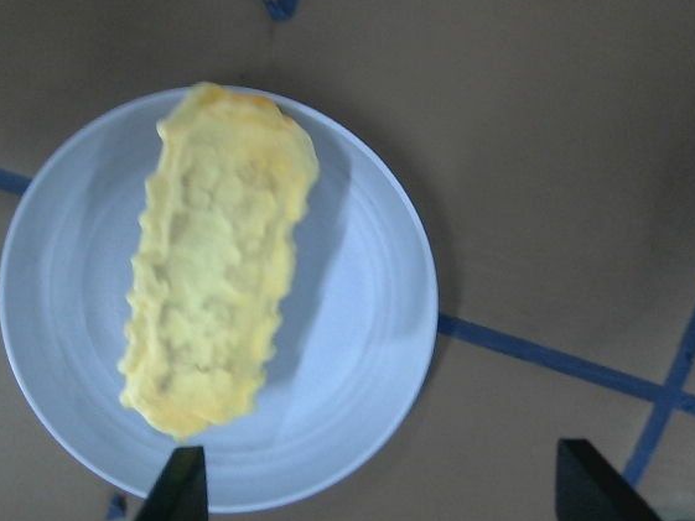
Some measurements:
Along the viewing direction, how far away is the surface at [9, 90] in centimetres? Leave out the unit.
27.3
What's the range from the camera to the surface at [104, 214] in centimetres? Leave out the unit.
27.7
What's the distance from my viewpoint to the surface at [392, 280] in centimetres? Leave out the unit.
27.9
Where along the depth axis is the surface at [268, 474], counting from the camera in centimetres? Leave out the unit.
28.9
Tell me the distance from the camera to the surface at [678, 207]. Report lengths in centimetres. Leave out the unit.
28.0
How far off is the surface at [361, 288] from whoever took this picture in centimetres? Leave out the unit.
28.5
